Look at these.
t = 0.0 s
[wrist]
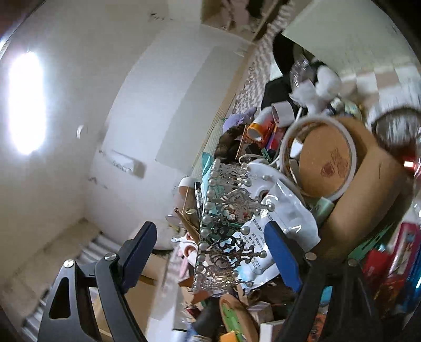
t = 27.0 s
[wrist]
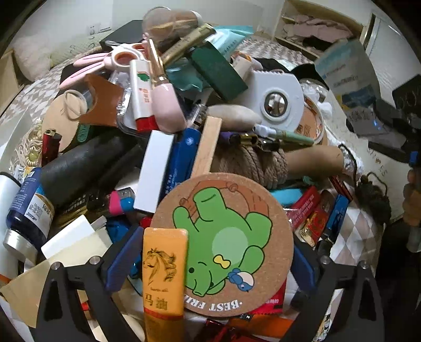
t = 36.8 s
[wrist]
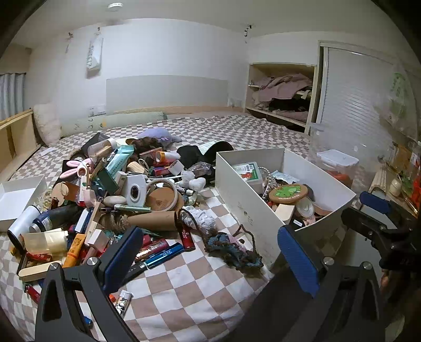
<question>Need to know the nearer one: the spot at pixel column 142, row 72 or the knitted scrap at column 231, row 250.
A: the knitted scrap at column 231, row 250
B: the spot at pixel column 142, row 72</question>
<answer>A</answer>
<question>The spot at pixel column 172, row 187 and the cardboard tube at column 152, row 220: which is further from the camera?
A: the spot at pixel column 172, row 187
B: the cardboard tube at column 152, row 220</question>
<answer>A</answer>
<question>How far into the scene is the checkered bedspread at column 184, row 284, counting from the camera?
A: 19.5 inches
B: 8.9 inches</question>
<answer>B</answer>
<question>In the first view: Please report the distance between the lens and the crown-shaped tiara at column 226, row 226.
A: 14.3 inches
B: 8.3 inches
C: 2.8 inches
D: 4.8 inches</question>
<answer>D</answer>
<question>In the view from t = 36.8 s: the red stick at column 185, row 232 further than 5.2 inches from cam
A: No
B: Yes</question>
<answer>B</answer>
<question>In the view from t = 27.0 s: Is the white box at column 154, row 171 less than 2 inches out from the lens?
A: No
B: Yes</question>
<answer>A</answer>
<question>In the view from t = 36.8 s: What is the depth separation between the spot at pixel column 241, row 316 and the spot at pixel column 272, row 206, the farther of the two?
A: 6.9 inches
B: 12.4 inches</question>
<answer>A</answer>
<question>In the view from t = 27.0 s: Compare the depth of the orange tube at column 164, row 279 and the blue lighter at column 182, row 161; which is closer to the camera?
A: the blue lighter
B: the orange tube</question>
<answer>B</answer>
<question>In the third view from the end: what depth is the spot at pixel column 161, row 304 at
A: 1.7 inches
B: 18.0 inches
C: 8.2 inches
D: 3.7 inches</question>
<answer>B</answer>
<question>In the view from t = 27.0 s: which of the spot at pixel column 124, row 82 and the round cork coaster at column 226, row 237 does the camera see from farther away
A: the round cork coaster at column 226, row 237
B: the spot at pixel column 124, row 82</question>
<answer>B</answer>
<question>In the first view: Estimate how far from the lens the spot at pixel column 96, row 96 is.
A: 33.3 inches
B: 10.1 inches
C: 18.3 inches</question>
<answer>A</answer>
